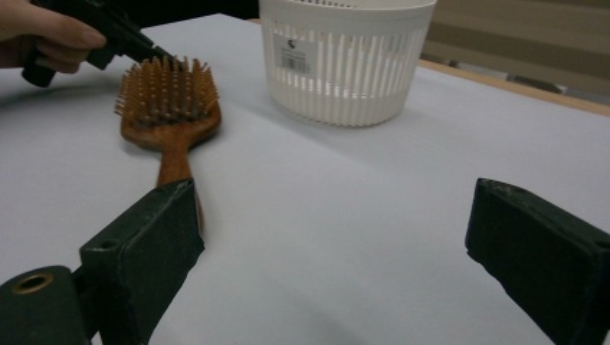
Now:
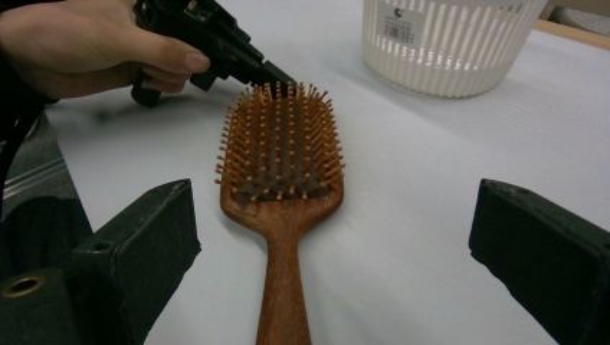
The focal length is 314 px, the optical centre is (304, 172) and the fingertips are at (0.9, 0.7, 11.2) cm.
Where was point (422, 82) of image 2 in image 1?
[324, 112]
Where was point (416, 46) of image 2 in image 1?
[313, 77]
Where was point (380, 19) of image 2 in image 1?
[277, 52]
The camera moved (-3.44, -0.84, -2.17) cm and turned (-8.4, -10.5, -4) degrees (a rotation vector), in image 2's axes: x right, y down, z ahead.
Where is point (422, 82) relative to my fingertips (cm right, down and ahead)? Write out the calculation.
In image 1: (324, 112)
Lens distortion: small
With the camera's turn undone = (324, 112) rotated by (8.4, 10.5, 4) degrees = (391, 64)
Shift in x = 391 − 422 = -31 px
Pixels from centre = 391 − 304 = 87 px
Depth = (focal length × move right − pixels from centre × move ahead) ÷ shift = (314 × (-3.44) − 87 × (-2.17)) ÷ (-31) = (-1080.16 − (-188.79)) ÷ (-31) = -891.37 ÷ (-31) = 28.8 cm
Right of the camera = (x − centre x) × depth ÷ focal length = (422 − 304) × 28.8 ÷ 314 = 10.8 cm
Down from the camera = (y − centre y) × depth ÷ focal length = (82 − 172) × 28.8 ÷ 314 = -8.3 cm
From the fingertips = (right, down, depth) − fingertips = (10.8, -8.3, 28.8) − (0.9, 0.7, 11.2) = (9.9, -9.0, 17.6) cm
Between the fingers? no
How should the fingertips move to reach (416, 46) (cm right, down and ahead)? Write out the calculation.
In image 1: (313, 77)
Lens distortion: small
With the camera's turn undone = (313, 77) rotated by (8.4, 10.5, 4) degrees = (383, 24)
Shift in x = 383 − 416 = -33 px
Pixels from centre = 383 − 304 = 79 px
Depth = (focal length × move right − pixels from centre × move ahead) ÷ shift = (314 × (-3.44) − 79 × (-2.17)) ÷ (-33) = (-1080.16 − (-171.43)) ÷ (-33) = -908.73 ÷ (-33) = 27.5 cm
Right of the camera = (x − centre x) × depth ÷ focal length = (416 − 304) × 27.5 ÷ 314 = 9.8 cm
Down from the camera = (y − centre y) × depth ÷ focal length = (46 − 172) × 27.5 ÷ 314 = -11.0 cm
From the fingertips = (right, down, depth) − fingertips = (9.8, -11.0, 27.5) − (0.9, 0.7, 11.2) = (8.9, -11.7, 16.3) cm
Between the fingers? no
